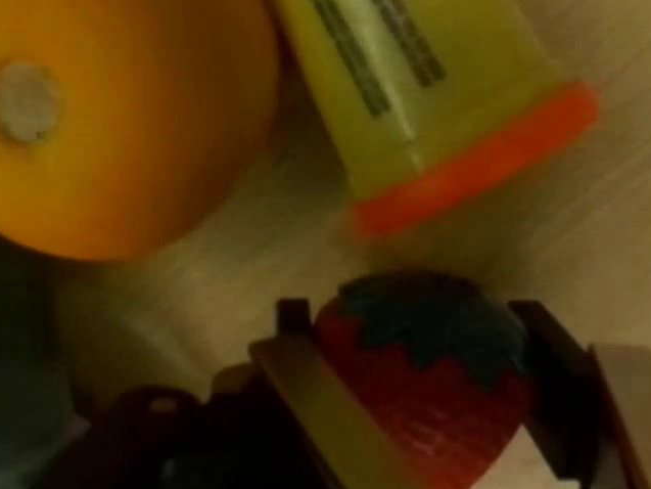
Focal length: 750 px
- From the camera, how far is the spot at pixel <634, 14>, in meters? Use a full sentence.
- Relative to the camera, the spot at pixel <634, 14> sits at a depth of 0.164 m.
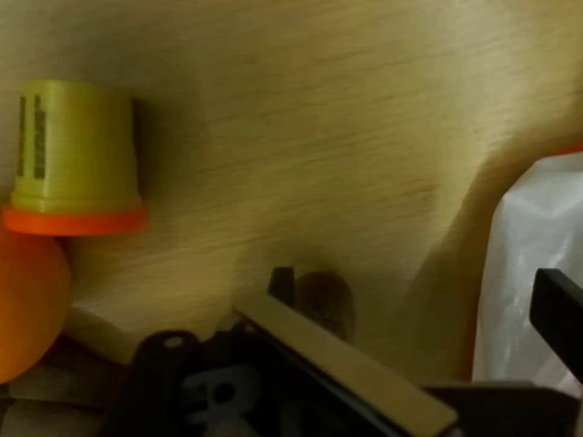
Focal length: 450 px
- From the camera, how far is the spot at pixel <562, 395>, in meters? Use a full sentence.
- Relative to the camera, the spot at pixel <562, 395> sits at a depth of 0.087 m.
